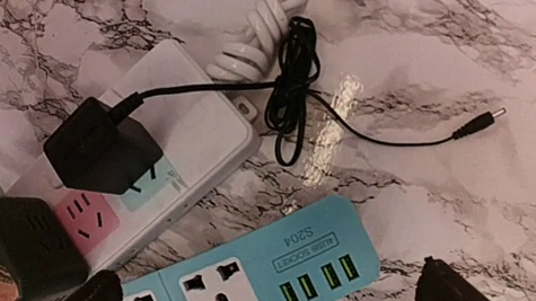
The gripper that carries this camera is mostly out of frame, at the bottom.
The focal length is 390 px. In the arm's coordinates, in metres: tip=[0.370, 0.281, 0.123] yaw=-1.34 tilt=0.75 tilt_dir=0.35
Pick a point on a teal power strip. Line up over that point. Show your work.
Teal power strip: at (288, 268)
Spot straight below the gripper: (285, 256)
Offset right in the image: about 0.001 m
Offset up in the image: about -0.006 m
Image right, in the arm's axes = (cos(yaw), sin(yaw)) = (cos(-1.34), sin(-1.34)) = (0.229, -0.973)
Image up, in the arm's axes = (-sin(yaw), cos(yaw)) = (0.973, 0.229)
Move = offset right * image right + offset up * image up = 0.001 * (0.229, -0.973) + (-0.006) * (0.973, 0.229) = (-0.006, -0.002) m
Goal = tip + move = (0.370, 0.281) + (-0.006, -0.002) = (0.364, 0.279) m
Distance to move = sqrt((-0.006)^2 + (-0.002)^2) = 0.006 m
Lined up already (within 0.02 m)? 0.006 < 0.02, so yes
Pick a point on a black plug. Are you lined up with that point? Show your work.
Black plug: at (97, 155)
Spot straight below the gripper: (285, 256)
Offset right in the image: about -0.074 m
Offset up in the image: about 0.043 m
Image right, in the arm's axes = (cos(yaw), sin(yaw)) = (cos(-1.34), sin(-1.34)) = (0.229, -0.973)
Image up, in the arm's axes = (-sin(yaw), cos(yaw)) = (0.973, 0.229)
Move = offset right * image right + offset up * image up = -0.074 * (0.229, -0.973) + 0.043 * (0.973, 0.229) = (0.025, 0.082) m
Goal = tip + move = (0.370, 0.281) + (0.025, 0.082) = (0.395, 0.363) m
Distance to move = sqrt(0.025^2 + 0.082^2) = 0.086 m
Lined up (within 0.02 m)? 0.086 >= 0.02, so no
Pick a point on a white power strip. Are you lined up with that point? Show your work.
White power strip: at (205, 139)
Spot straight below the gripper: (285, 256)
Offset right in the image: about -0.040 m
Offset up in the image: about 0.059 m
Image right, in the arm's axes = (cos(yaw), sin(yaw)) = (cos(-1.34), sin(-1.34)) = (0.229, -0.973)
Image up, in the arm's axes = (-sin(yaw), cos(yaw)) = (0.973, 0.229)
Move = offset right * image right + offset up * image up = -0.040 * (0.229, -0.973) + 0.059 * (0.973, 0.229) = (0.048, 0.052) m
Goal = tip + move = (0.370, 0.281) + (0.048, 0.052) = (0.418, 0.333) m
Distance to move = sqrt(0.048^2 + 0.052^2) = 0.071 m
Lined up (within 0.02 m)? 0.071 >= 0.02, so no
